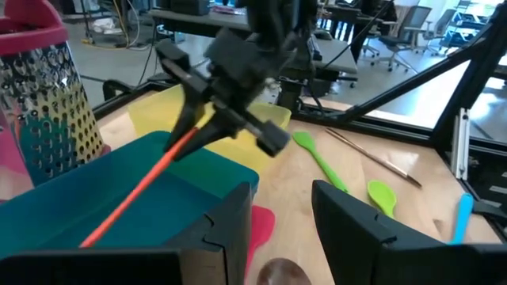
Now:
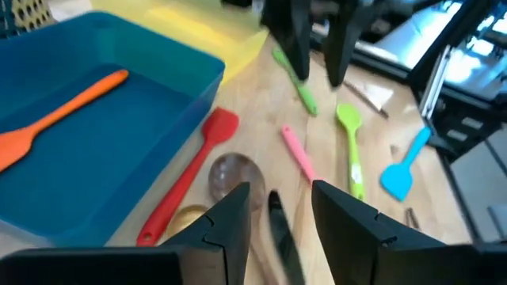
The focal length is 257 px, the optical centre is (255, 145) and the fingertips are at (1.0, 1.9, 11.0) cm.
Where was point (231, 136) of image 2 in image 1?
[270, 236]
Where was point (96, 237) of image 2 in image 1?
out of view
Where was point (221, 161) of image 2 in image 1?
[267, 273]
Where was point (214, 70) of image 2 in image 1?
[250, 179]
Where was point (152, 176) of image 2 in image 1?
out of view
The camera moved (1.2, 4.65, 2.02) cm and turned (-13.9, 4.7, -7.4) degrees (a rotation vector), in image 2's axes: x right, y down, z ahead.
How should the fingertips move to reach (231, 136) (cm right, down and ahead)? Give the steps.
Match in image 1: (270, 236)
Lens distortion: small
Corrected for the turn = (270, 236) rotated by (13.9, -4.7, 7.4) degrees = (241, 170)
Parallax in y = 170 - 136 = 34 px
Pixels from centre = 170 - 145 = 25 px
Depth = (focal length * move down - pixels from centre * move ahead) / parallax = (257 * 4.65 - 25 * 2.02) / 34 = (1195.05 - 50.5) / 34 = 1144.55 / 34 = 33.7 cm
Right of the camera = (x - centre x) * depth / focal length = (231 - 255) * 33.7 / 257 = -3.1 cm
Down from the camera = (y - centre y) * depth / focal length = (136 - 145) * 33.7 / 257 = -1.2 cm
From the fingertips = (right, down, depth) - fingertips = (-3.1, -1.2, 33.7) - (1.0, 1.9, 11.0) = (-4.1, -3.1, 22.7) cm
If I closed now, would that point be between the fingertips? no
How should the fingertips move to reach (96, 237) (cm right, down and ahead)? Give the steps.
Match in image 1: out of view, so can't triangulate
Depth by eye ≈ 18.2 cm
Right of the camera ≈ -11.4 cm
Down from the camera ≈ 6.6 cm
From the fingertips = (right, down, depth) - fingertips = (-11.4, 6.6, 18.2) - (1.0, 1.9, 11.0) = (-12.4, 4.7, 7.2) cm
If I closed now, would that point be between the fingertips? no
